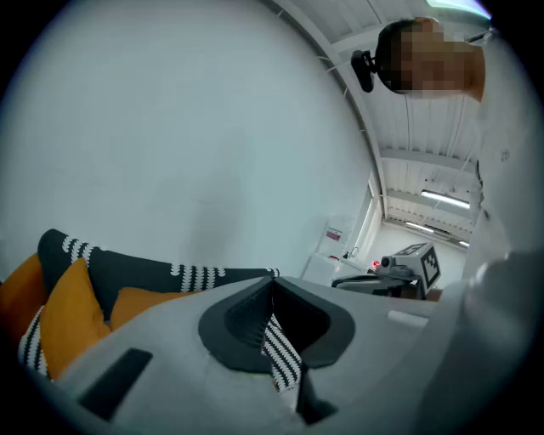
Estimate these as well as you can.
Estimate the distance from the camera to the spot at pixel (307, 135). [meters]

roughly 0.930 m

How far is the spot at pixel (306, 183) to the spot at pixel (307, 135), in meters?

roughly 0.405 m

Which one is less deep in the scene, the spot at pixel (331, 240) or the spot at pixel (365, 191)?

the spot at pixel (331, 240)

